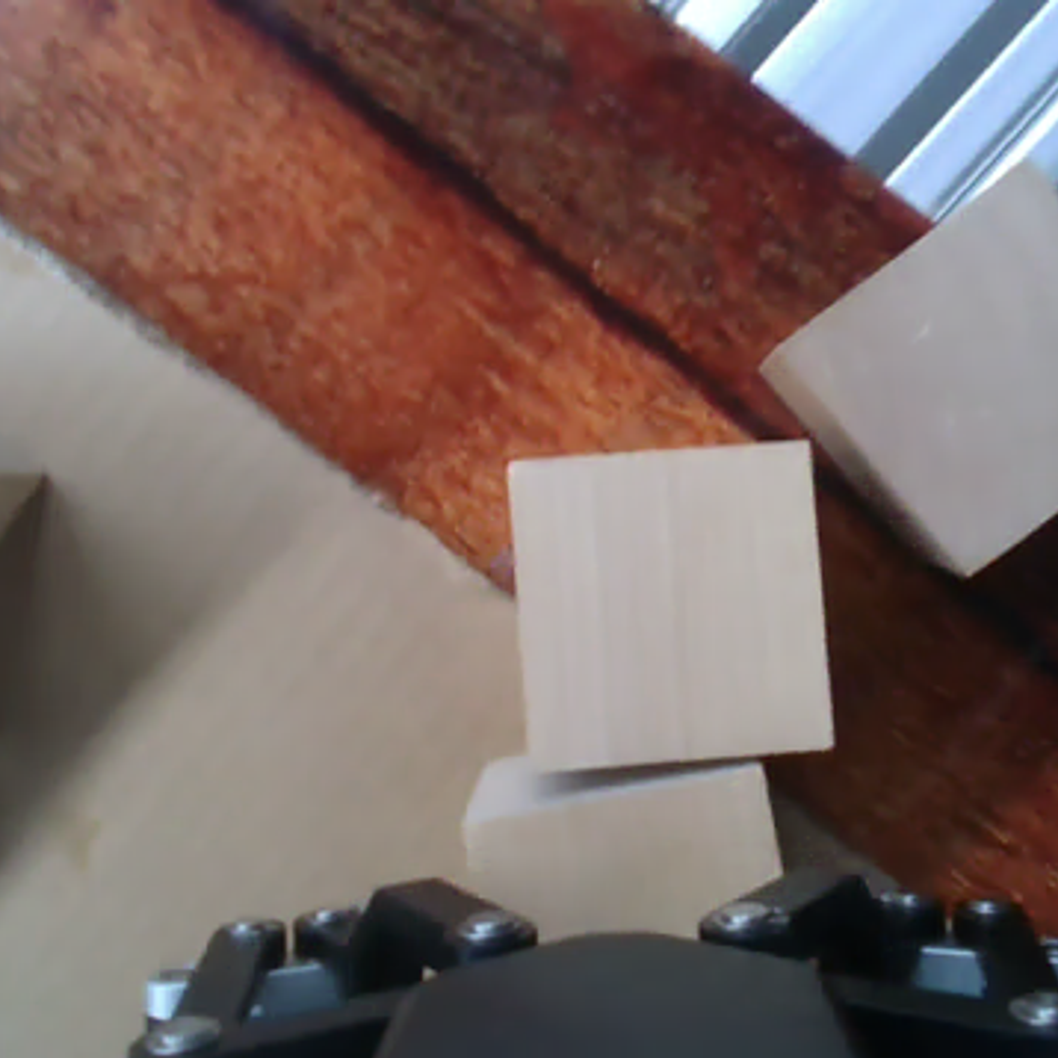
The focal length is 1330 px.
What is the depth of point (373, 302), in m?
0.32
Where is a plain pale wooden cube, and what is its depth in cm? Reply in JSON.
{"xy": [991, 373], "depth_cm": 25.5}
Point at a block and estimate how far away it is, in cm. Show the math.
Position in the image: (669, 580)
Endpoints: (658, 453), (681, 760)
Size in pixels = sqrt((681 - 658)^2 + (760 - 453)^2) = 308 px
Actual size ≈ 5.9 cm
Distance from the camera = focal length * actual size / size in pixels = 1330 * 5.9 / 308 = 25.5 cm
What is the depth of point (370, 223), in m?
0.32
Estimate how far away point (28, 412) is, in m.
0.31
